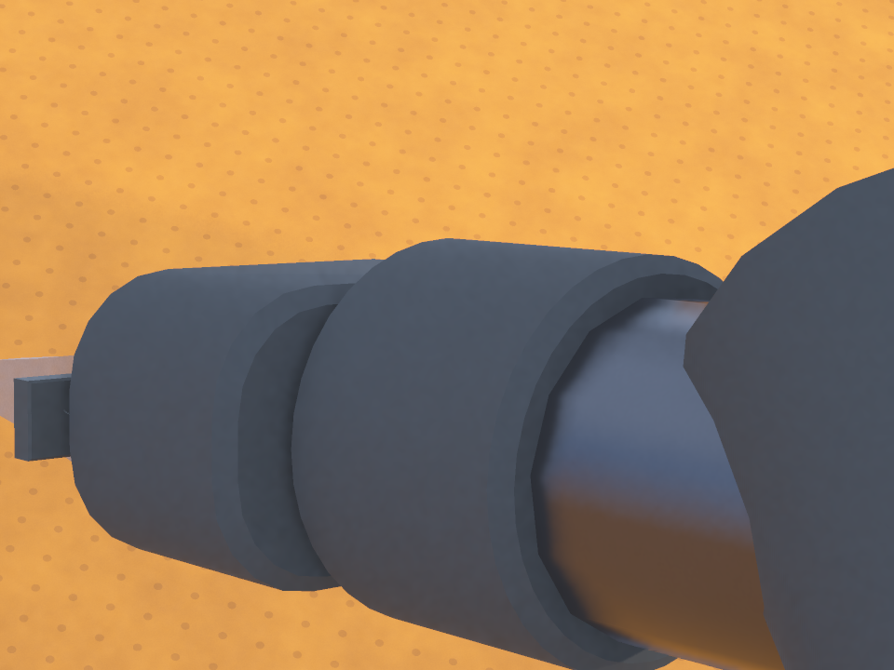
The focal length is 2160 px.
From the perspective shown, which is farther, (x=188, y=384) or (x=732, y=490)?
(x=188, y=384)

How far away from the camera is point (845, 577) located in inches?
11.05

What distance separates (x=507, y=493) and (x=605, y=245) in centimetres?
156.9

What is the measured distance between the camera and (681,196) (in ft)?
6.424

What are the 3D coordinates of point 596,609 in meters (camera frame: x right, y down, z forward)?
(0.024, 0.043, 0.340)

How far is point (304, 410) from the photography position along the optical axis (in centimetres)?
37.2

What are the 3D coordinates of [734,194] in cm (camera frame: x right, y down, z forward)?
(26.2, -12.8, 197.3)

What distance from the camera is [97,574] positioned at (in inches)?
61.52

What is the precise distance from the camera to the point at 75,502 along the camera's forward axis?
160.3cm

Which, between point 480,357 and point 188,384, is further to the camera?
point 188,384

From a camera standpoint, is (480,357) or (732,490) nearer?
(732,490)

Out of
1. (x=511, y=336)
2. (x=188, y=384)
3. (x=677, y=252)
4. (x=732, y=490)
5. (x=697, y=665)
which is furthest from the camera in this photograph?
(x=677, y=252)

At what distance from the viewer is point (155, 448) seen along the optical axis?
384 millimetres

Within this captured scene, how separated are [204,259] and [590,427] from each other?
148.3 cm

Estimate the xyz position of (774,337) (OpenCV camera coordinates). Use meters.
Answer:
(0.045, 0.000, 0.300)

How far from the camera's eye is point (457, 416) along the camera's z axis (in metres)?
0.343

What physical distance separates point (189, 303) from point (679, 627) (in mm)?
114

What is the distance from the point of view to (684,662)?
1607 millimetres

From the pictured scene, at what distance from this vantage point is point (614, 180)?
6.420ft

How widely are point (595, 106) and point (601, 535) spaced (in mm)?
1714

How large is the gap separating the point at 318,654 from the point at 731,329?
1270mm

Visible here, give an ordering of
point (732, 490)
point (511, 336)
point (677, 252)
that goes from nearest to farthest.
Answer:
point (732, 490), point (511, 336), point (677, 252)

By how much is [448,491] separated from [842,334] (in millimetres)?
78
